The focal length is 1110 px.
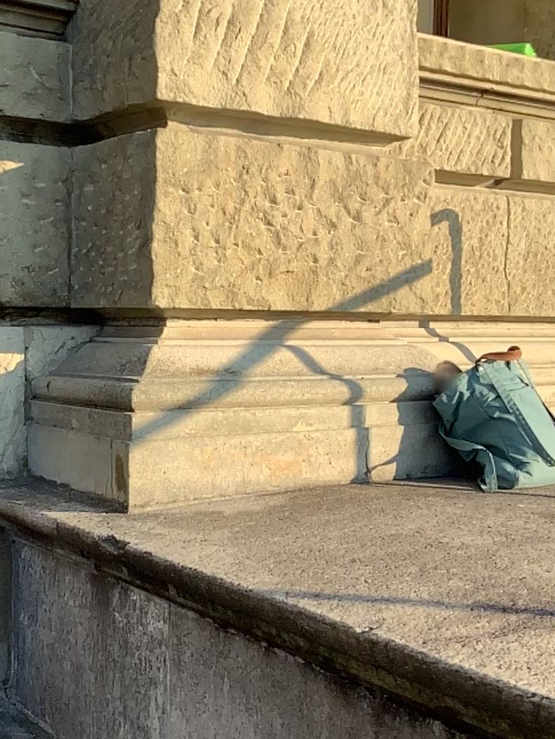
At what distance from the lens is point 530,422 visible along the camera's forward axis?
10.1 ft

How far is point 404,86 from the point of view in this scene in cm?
315

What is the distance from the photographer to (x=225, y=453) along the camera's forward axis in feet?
8.77

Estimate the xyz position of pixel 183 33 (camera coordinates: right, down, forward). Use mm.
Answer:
(-231, -829, 2725)

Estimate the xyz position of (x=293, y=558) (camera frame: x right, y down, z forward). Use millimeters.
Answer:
(30, 350, 2070)

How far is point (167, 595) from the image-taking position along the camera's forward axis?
224cm

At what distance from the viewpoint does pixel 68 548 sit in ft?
8.45

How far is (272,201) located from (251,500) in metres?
0.80

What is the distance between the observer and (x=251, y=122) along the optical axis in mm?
2849

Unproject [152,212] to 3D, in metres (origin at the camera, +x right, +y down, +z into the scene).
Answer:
(-0.30, -0.38, 2.70)

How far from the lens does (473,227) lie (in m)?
3.97

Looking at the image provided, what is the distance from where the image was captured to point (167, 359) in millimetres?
2693

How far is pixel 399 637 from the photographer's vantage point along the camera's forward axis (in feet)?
5.39
